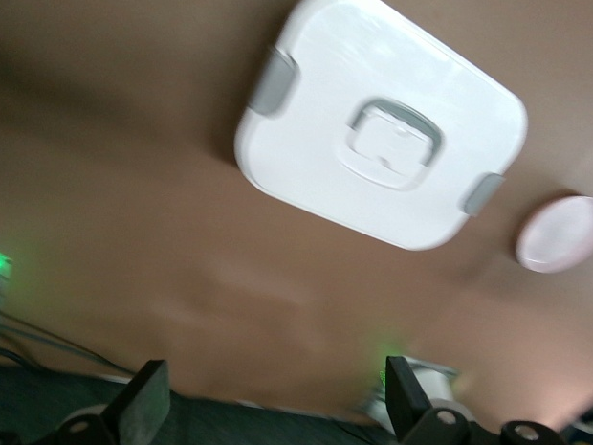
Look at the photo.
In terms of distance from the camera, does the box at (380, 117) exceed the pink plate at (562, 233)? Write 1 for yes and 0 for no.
0
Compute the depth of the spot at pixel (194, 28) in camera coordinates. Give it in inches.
19.2
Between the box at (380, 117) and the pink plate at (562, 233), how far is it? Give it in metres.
0.596
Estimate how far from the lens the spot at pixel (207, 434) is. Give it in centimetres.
82.7
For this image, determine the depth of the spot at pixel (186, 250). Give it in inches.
26.0
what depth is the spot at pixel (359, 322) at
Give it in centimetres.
82.2
